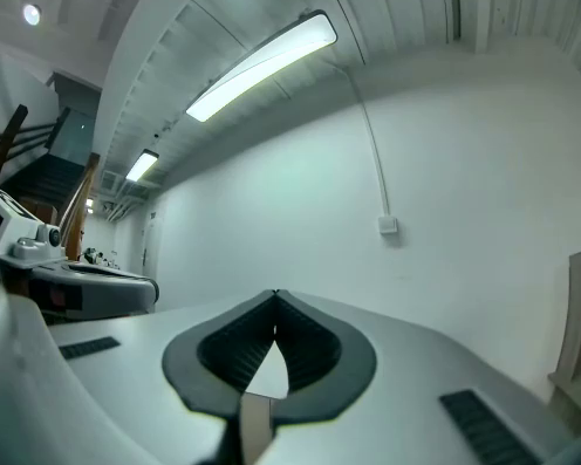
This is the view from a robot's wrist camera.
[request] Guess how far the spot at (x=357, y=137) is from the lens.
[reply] 955 mm
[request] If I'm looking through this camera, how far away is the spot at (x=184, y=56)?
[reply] 794 mm
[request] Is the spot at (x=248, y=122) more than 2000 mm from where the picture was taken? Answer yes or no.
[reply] No
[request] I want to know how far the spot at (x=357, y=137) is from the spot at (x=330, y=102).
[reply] 407 mm
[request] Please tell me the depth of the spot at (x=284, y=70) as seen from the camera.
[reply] 1033 mm
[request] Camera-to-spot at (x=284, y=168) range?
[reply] 1241 mm
